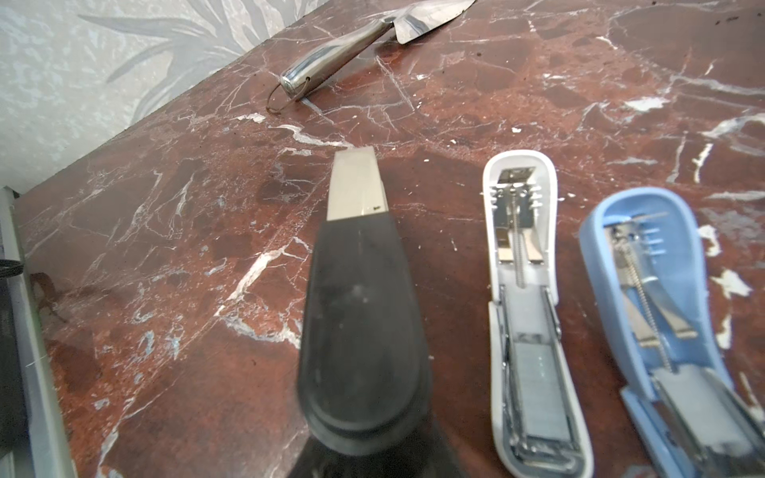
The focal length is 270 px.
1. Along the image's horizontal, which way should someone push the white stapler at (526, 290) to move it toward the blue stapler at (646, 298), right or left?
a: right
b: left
a
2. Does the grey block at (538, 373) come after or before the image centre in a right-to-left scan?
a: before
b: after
a
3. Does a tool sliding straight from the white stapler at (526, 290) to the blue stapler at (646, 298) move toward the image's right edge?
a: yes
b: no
a
